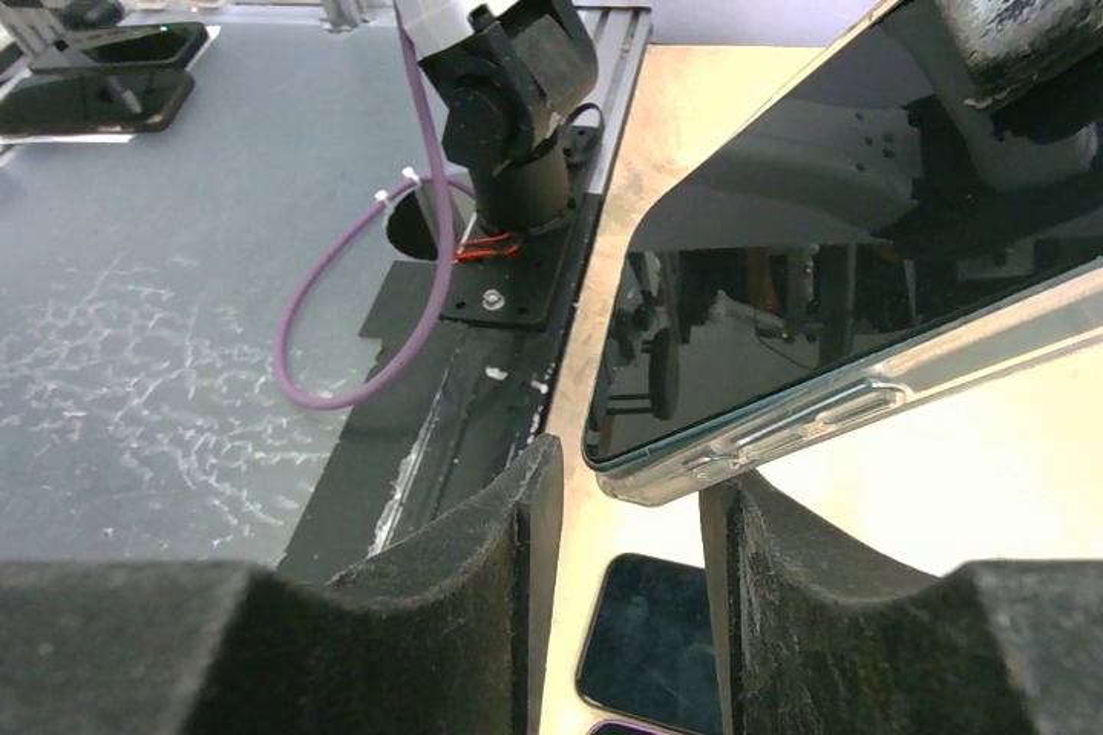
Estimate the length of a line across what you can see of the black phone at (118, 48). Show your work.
True size ≈ 14.7 cm
Opposite edges: (50, 52), (203, 44)
Apparent size = √((203 - 50)² + (52 - 44)²) = 153 px
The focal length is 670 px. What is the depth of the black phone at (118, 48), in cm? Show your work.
Depth = focal length · true size / apparent size = 670 · 14.7 / 153 = 64.4 cm
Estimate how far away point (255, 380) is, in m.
0.40
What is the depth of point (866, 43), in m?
0.11
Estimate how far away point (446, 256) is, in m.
0.37
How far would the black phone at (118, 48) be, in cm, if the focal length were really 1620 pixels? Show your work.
Depth = focal length · true size / apparent size = 1620 · 14.7 / 153 = 155.6 cm
